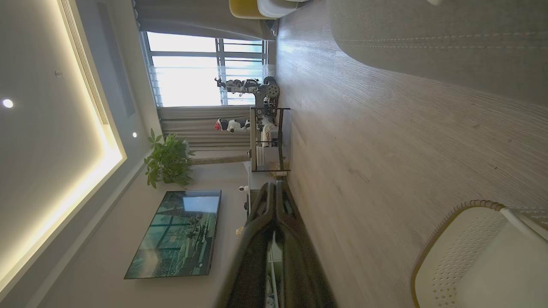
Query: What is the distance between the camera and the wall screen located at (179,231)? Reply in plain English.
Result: Depth: 2.32 m.
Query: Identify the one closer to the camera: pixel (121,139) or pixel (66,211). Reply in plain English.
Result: Pixel (66,211) is closer to the camera.
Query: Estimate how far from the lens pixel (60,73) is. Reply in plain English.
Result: About 2.47 m from the camera.
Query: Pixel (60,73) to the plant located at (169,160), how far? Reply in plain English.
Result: That's roughly 1.62 m.
